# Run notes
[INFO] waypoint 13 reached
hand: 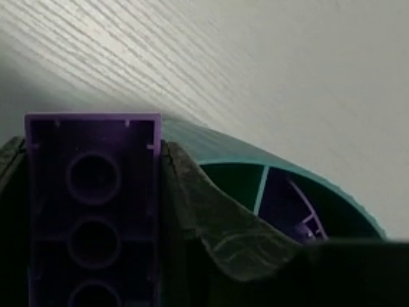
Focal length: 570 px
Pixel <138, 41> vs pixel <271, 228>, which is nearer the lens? Pixel <271, 228>.
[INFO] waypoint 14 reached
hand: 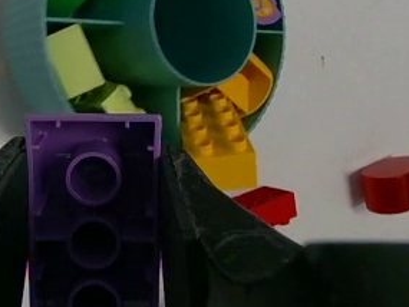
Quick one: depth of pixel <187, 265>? 8.6 centimeters.
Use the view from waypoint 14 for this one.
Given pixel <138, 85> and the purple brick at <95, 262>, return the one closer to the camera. The purple brick at <95, 262>.
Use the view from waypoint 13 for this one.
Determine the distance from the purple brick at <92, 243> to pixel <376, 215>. 21.2 centimeters.
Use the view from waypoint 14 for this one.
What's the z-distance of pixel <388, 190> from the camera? 49.6 centimeters.
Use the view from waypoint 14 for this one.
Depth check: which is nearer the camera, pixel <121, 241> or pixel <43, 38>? Pixel <121, 241>.
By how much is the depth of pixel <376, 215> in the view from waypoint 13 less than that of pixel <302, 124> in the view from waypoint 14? 16.3 centimeters.
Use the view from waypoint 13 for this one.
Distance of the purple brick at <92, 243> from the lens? 13.8 centimeters.
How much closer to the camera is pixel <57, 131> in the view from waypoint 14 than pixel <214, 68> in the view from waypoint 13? 13.0 centimeters.
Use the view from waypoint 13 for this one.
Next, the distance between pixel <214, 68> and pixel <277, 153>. 5.4 centimeters.
